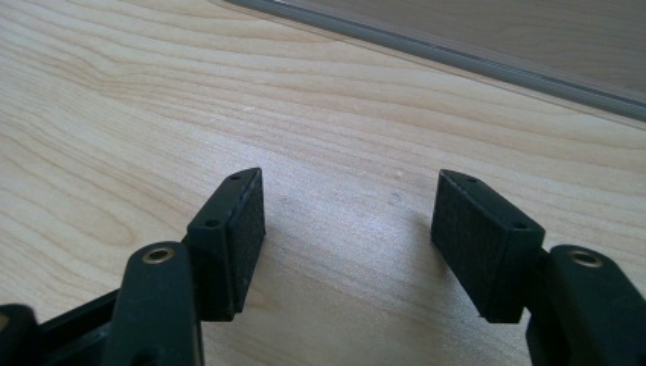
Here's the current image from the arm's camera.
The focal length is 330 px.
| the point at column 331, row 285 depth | 3.9 in |
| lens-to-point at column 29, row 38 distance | 6.0 in |
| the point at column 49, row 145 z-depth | 4.9 in |
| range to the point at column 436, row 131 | 5.0 in |
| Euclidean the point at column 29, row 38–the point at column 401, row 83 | 6.8 in |
